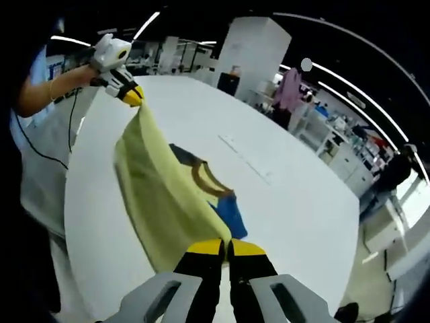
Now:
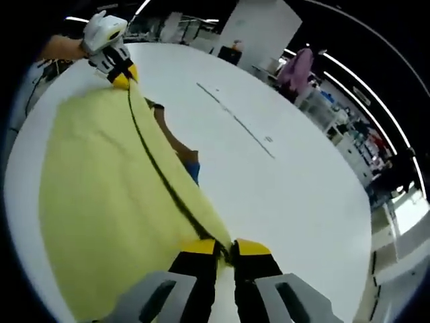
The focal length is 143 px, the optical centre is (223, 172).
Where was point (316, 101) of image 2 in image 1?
[311, 119]
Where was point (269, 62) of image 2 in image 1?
[265, 85]
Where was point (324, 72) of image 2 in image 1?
[318, 82]
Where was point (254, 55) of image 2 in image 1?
[251, 80]
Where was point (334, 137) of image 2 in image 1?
[332, 149]
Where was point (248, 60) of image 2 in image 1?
[246, 84]
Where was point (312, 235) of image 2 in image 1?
[295, 226]
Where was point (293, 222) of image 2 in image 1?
[283, 219]
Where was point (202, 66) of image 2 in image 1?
[214, 111]
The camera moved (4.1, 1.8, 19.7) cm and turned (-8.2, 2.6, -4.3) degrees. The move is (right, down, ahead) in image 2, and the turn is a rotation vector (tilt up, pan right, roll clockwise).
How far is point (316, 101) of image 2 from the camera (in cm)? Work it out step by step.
Same point in image 1: (311, 119)
Lens distortion: too large to triangulate
Depth by eye ≈ 157.0 cm
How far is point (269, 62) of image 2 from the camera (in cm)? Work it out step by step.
Same point in image 1: (265, 85)
Lens distortion: too large to triangulate
Depth by eye ≈ 179.0 cm
